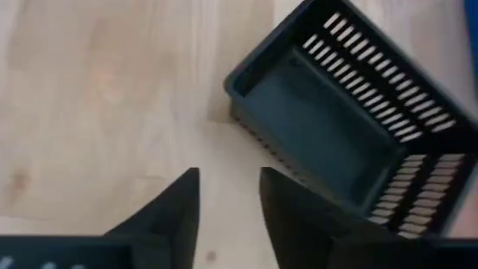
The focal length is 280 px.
The loose black basket at (349, 137) — depth?
The camera is separated from the loose black basket at (349, 137) by 22.4cm.
Lateral shift needed to align the end effector with the loose black basket at (349, 137)?
The TCP must translate sideways to align with the loose black basket at (349, 137), by 10.7cm right.
